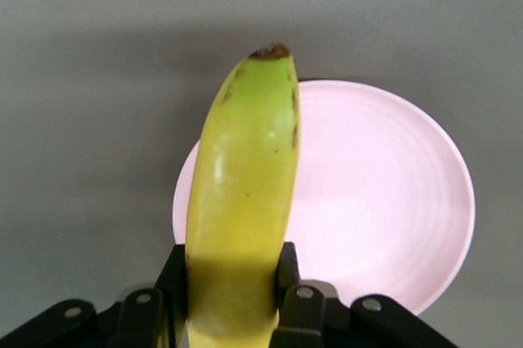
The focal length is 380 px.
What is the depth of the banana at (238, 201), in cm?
13.3
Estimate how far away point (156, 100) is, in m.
0.256
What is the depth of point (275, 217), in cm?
12.9
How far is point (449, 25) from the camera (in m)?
0.232
